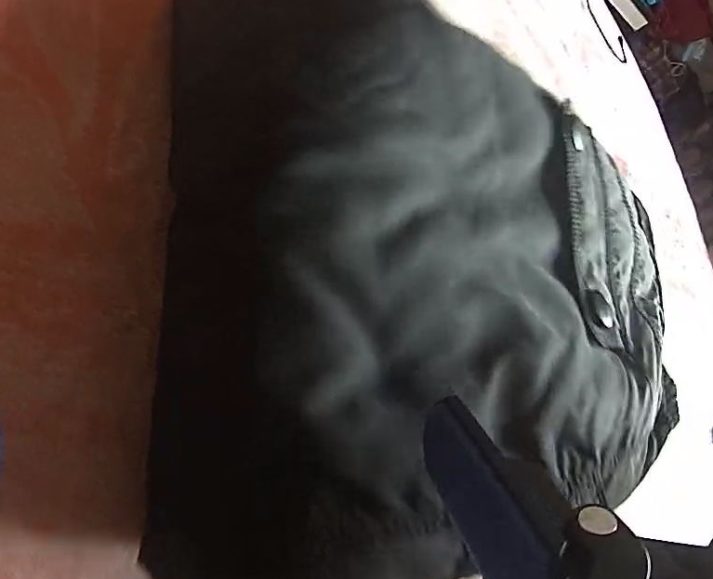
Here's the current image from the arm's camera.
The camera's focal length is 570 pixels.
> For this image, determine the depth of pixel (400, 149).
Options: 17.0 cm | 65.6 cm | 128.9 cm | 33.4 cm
17.0 cm
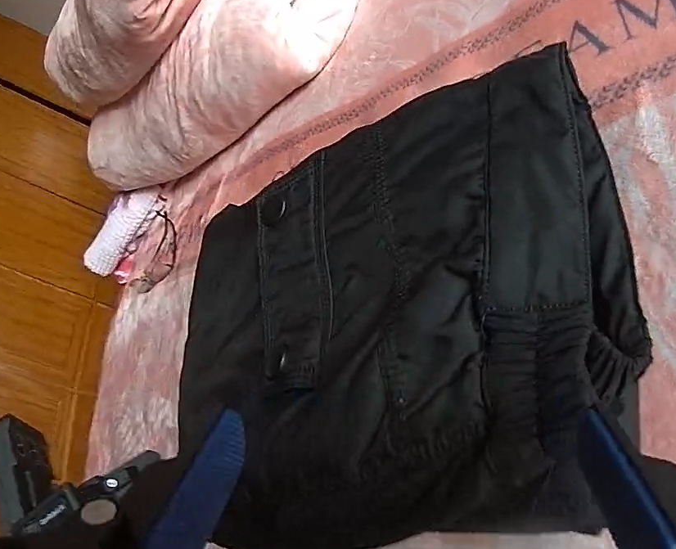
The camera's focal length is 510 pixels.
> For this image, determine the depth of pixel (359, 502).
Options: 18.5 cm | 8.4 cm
18.5 cm
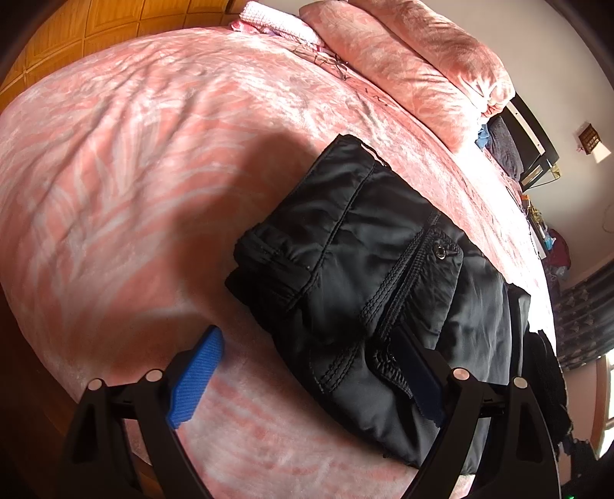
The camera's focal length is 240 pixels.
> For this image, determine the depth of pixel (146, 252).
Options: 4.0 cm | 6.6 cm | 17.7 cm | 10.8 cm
10.8 cm
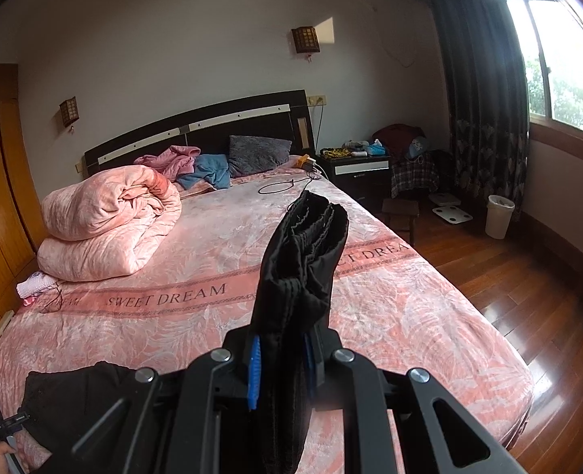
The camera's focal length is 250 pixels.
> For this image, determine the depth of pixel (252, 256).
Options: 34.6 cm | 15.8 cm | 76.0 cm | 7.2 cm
76.0 cm
